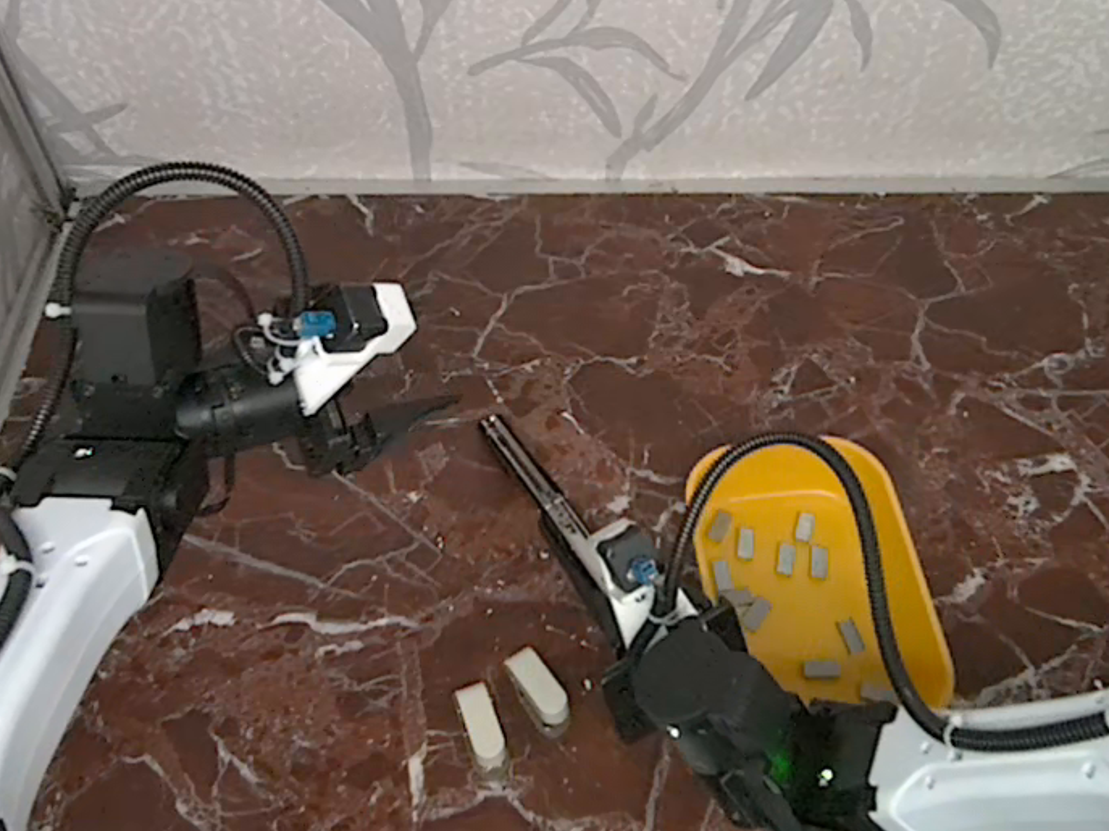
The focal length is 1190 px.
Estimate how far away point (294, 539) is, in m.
0.985
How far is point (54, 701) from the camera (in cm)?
50.4
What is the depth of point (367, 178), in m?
1.271
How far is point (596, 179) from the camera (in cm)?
127.0
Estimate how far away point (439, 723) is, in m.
0.883
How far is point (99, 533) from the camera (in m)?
0.558
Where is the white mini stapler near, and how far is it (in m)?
(477, 704), 0.866 m
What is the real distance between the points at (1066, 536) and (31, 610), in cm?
80.6
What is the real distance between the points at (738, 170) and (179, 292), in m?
0.751
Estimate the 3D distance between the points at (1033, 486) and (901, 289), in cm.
23.2
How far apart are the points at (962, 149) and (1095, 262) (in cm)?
17.7
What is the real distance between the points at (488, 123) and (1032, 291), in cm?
56.8
